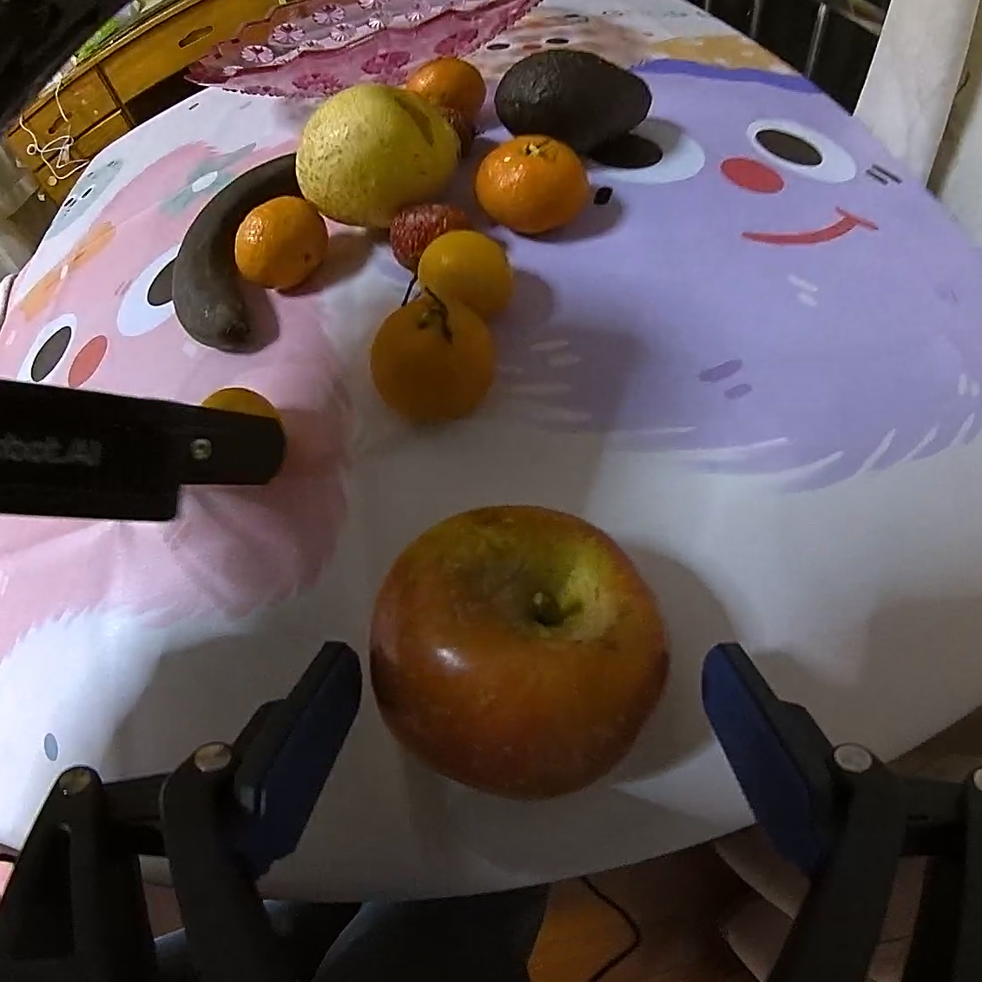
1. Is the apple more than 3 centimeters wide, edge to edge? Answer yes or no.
yes
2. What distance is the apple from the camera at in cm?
The depth is 9.1 centimeters.
